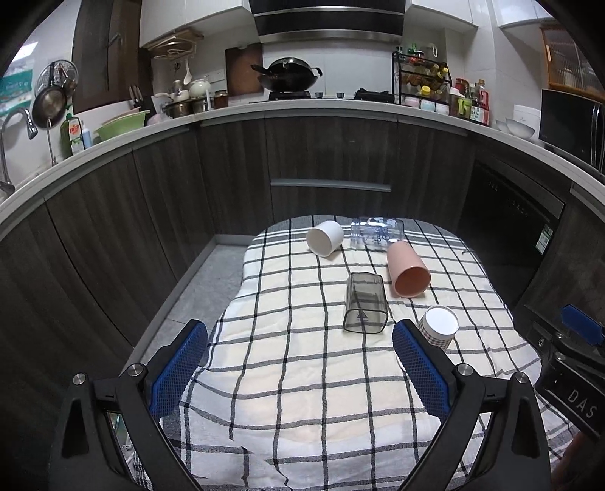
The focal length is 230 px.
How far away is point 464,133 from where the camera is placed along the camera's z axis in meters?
0.77

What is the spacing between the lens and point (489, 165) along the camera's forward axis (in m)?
0.68

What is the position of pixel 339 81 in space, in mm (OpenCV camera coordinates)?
(259, -1152, 1195)

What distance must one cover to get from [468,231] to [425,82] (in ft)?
3.10

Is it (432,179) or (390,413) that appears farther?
(432,179)

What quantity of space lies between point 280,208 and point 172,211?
55.3cm

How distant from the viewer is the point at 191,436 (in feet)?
0.57

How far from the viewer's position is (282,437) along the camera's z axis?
0.22 meters

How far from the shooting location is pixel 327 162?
101.5 centimetres

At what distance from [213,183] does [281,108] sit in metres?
0.56

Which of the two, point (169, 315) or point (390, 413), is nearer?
point (390, 413)

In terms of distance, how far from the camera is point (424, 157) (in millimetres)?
898

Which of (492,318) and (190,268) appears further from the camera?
(190,268)

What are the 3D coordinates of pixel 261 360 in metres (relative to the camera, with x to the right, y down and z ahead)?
(-0.058, 0.154, 0.318)

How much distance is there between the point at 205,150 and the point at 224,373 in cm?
112.4

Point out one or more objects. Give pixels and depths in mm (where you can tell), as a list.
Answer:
- grey see-through square cup [365, 304]
- pink cup [407, 274]
- white cup [324, 237]: 486 mm
- clear printed glass [376, 232]

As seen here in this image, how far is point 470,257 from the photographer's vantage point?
0.49 metres

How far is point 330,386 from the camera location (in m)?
0.28
